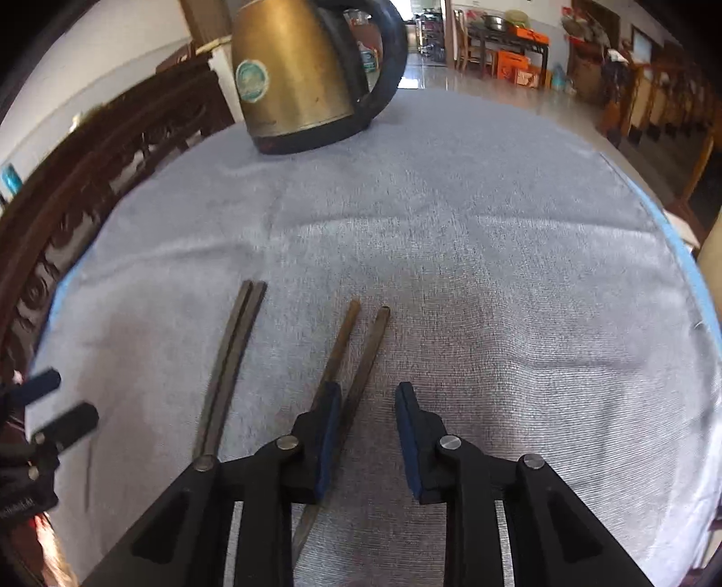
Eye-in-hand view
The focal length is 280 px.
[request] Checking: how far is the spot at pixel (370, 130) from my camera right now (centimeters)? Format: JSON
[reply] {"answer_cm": 25.9}
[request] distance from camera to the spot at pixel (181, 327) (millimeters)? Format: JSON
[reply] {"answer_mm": 163}
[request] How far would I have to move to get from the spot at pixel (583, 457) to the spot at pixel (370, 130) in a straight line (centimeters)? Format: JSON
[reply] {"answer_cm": 34.1}
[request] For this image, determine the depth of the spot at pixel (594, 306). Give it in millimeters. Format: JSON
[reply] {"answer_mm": 131}
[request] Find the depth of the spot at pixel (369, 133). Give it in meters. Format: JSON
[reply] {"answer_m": 0.254}
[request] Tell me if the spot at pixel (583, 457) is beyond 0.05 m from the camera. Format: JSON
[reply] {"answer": true}
